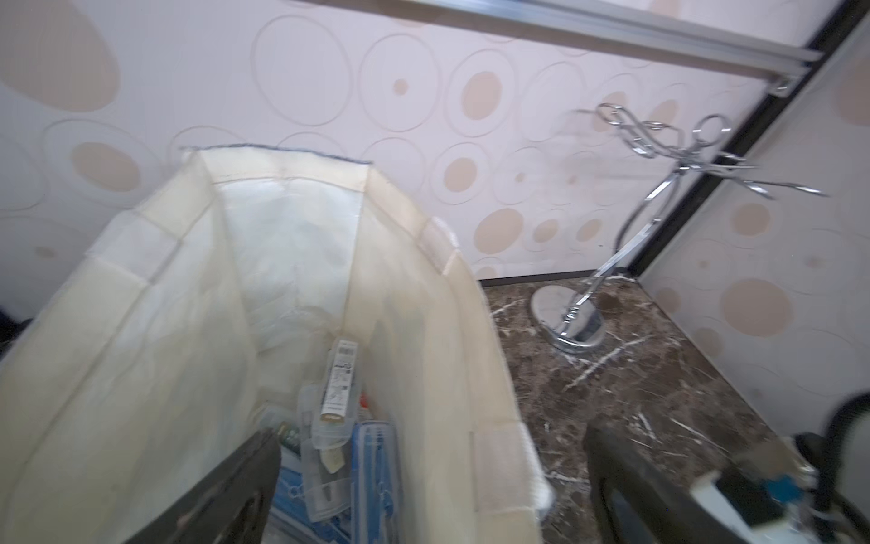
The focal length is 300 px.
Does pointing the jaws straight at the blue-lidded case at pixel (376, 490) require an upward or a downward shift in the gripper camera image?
The answer is down.
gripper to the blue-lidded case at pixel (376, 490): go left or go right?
Left.
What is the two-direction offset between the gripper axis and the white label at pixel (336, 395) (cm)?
To line the gripper up with the white label at pixel (336, 395) in its own frame, it should move 10.6cm left and 18.3cm down.
